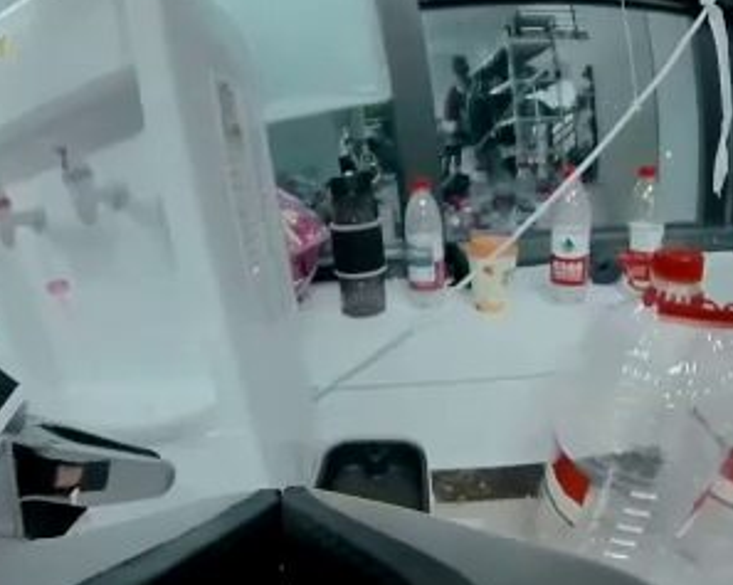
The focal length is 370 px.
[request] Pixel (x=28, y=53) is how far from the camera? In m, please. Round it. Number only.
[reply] 0.20
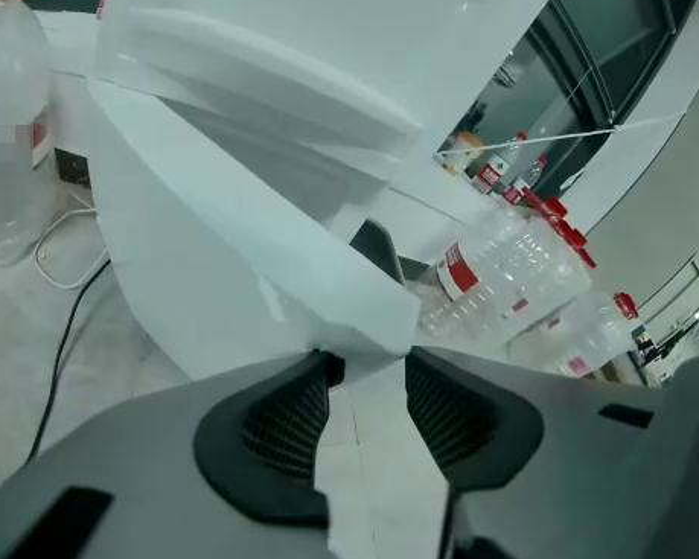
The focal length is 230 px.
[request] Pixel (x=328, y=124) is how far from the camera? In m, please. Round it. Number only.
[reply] 0.14
